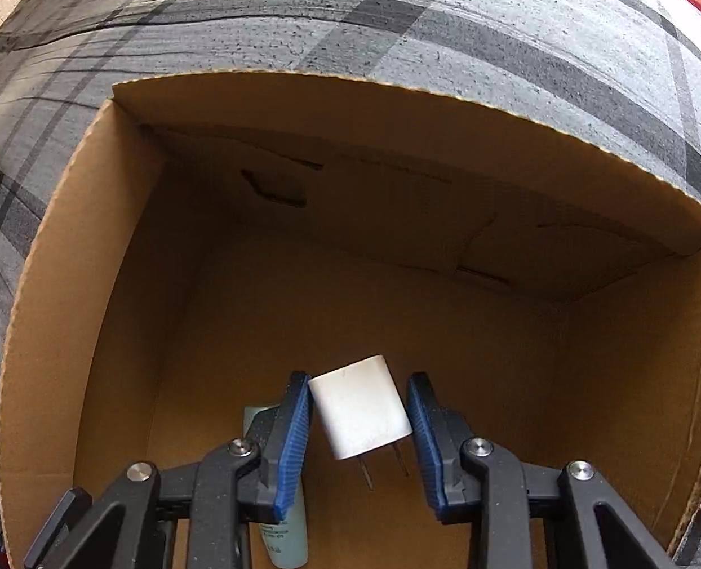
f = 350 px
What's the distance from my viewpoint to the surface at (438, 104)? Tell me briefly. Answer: I'd estimate 74 millimeters.
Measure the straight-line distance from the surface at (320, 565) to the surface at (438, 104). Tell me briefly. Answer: 212 millimeters
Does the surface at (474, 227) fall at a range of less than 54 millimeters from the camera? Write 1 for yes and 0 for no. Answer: 0
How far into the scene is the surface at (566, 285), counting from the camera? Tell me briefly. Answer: Close to 140 millimeters.
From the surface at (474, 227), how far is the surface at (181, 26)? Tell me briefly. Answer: Roughly 372 millimeters in a straight line.
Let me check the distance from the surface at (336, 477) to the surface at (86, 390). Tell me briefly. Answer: Approximately 125 millimeters.
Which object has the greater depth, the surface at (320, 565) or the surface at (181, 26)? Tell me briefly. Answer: The surface at (181, 26), it's more distant.
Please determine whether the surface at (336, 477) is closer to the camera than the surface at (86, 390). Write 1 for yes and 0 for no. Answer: 0
